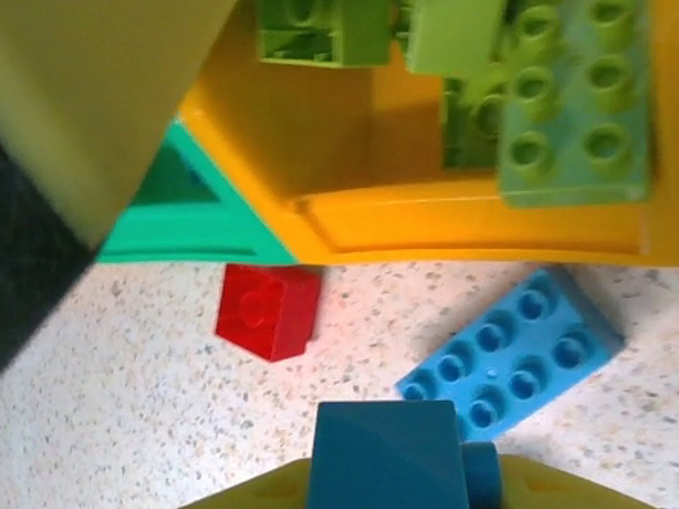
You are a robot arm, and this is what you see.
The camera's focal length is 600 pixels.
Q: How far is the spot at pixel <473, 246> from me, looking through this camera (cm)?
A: approximately 15.7 centimeters
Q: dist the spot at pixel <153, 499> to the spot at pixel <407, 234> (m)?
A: approximately 0.218 meters
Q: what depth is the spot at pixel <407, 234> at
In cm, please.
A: approximately 16.5 centimeters
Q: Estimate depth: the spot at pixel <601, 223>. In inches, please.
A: approximately 5.2 inches
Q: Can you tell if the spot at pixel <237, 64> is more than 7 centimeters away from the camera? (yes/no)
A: yes
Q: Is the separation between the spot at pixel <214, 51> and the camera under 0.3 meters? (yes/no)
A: yes
